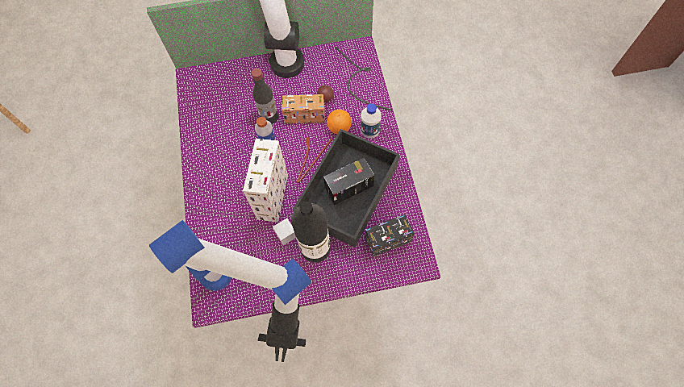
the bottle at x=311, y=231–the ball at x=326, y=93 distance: 0.58 m
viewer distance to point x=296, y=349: 1.96 m
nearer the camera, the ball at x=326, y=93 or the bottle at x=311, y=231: the bottle
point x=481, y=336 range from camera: 1.96 m
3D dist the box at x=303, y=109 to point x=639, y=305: 1.62 m
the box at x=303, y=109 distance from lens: 1.51 m
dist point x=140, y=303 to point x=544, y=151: 1.96 m
